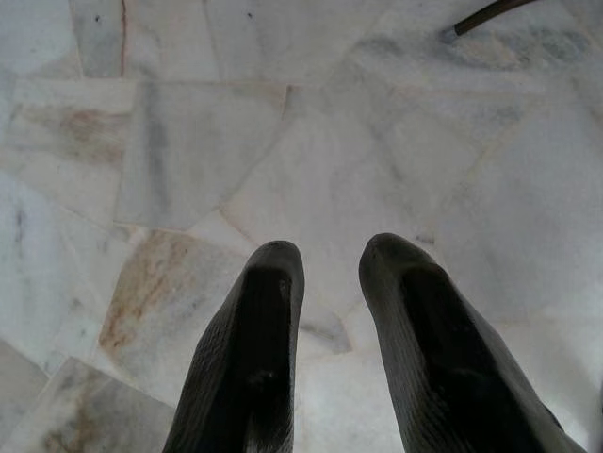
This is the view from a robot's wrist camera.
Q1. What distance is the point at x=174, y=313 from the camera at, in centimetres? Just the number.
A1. 79

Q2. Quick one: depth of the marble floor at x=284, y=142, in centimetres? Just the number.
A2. 78

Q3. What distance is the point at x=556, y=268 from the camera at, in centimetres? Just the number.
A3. 64

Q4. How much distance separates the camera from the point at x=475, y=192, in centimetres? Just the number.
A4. 68

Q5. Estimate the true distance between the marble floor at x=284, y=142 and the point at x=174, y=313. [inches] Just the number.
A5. 16

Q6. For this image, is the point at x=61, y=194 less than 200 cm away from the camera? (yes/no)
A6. Yes.

